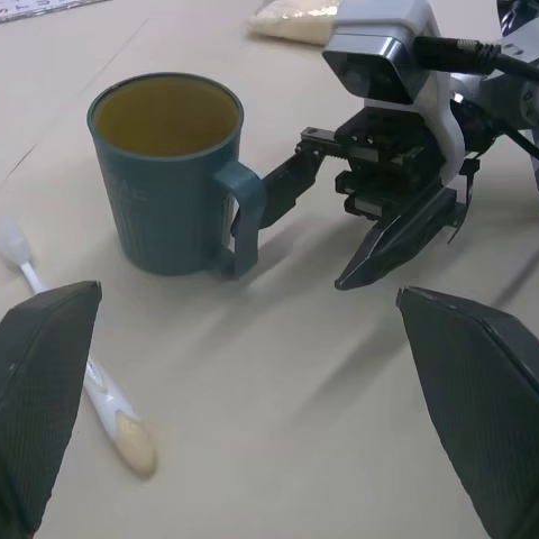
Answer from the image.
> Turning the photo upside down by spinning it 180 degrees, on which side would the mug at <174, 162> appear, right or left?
Right
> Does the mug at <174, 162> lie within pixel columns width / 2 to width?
No
